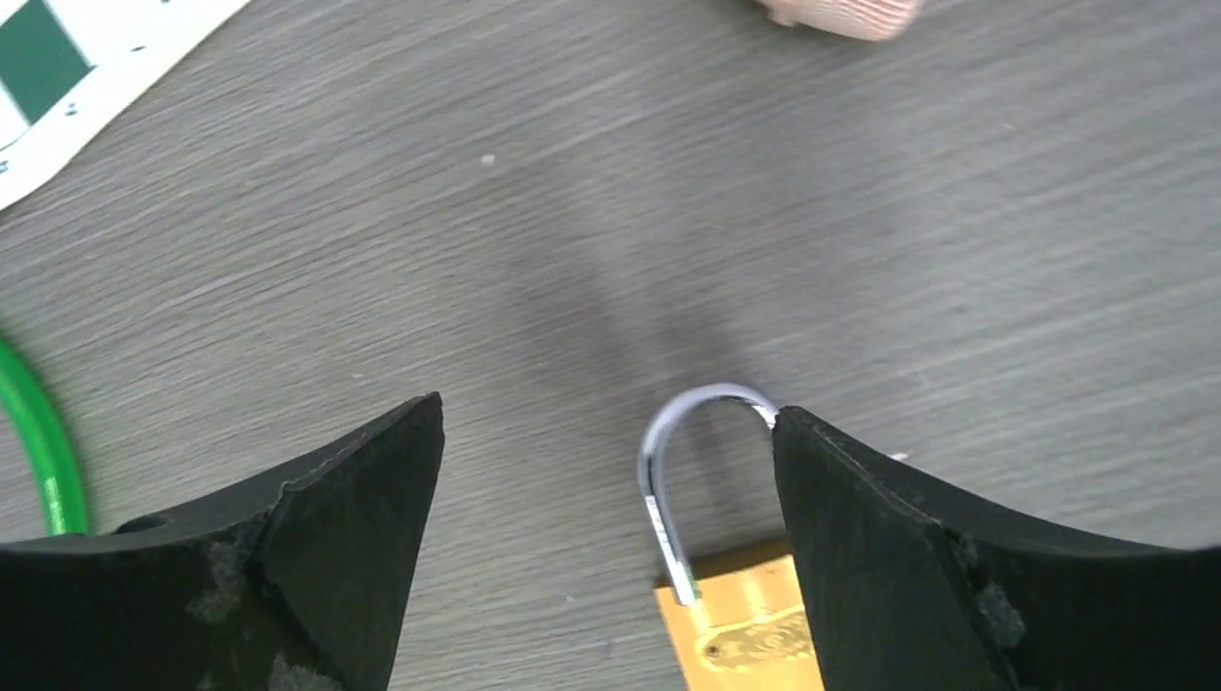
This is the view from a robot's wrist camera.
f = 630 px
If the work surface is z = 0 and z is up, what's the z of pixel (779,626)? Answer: About 0.6 in.
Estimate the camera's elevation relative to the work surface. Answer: About 8.3 in.
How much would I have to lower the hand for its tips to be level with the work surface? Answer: About 2.5 in.
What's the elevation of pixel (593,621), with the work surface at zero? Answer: About 0.0 in.
